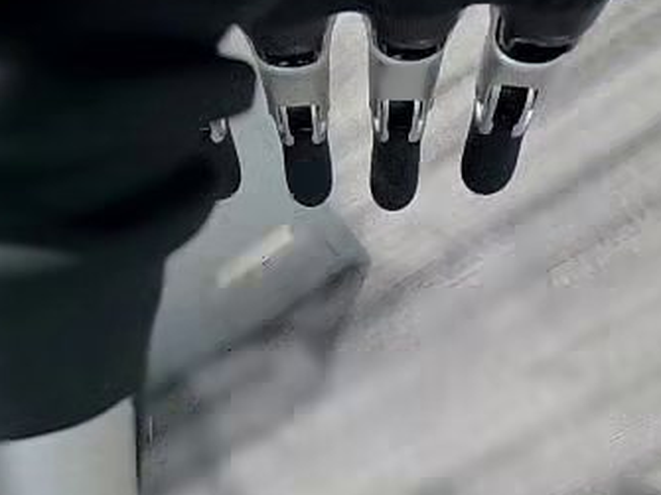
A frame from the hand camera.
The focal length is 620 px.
| the surface at [72, 415] to the surface at [478, 332] straight line | 0.607 meters |
| distant one of the surface at [72, 415], the surface at [521, 200] | the surface at [521, 200] |
| the surface at [478, 332] distance from viewpoint | 0.642 meters |
| the surface at [328, 472] → the surface at [225, 213] length | 0.302 meters |
| the surface at [328, 472] depth | 0.634 meters |
| the surface at [225, 213] depth estimate | 0.514 meters |
| measured distance the surface at [602, 245] to the surface at [521, 200] | 0.098 meters |
| the surface at [602, 245] depth (from camera) | 0.638 meters |
